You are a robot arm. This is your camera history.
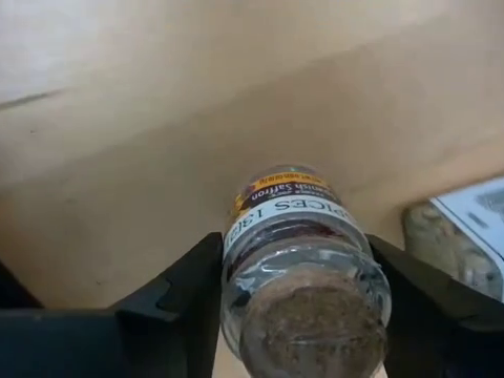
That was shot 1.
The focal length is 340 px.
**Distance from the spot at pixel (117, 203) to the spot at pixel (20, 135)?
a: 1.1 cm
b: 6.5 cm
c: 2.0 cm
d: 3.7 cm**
d

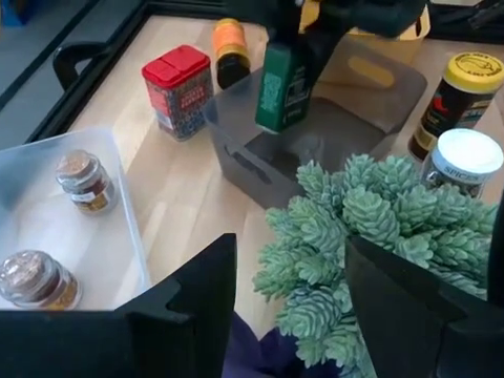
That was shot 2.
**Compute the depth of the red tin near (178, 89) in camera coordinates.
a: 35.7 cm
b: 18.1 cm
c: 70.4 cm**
a

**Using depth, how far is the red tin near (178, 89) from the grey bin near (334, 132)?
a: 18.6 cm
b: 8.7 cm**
a

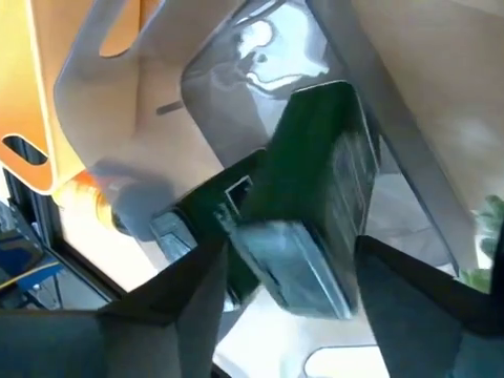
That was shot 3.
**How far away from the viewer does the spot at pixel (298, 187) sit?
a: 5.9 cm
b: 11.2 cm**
b

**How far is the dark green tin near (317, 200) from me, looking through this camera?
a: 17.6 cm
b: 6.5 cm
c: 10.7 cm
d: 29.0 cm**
c

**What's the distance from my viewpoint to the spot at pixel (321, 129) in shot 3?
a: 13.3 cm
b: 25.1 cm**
a

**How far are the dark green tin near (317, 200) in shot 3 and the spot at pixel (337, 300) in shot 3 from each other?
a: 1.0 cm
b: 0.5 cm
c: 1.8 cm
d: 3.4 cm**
d

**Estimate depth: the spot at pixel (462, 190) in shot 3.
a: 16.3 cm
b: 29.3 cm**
a

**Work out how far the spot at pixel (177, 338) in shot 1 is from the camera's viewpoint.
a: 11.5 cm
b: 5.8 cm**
b

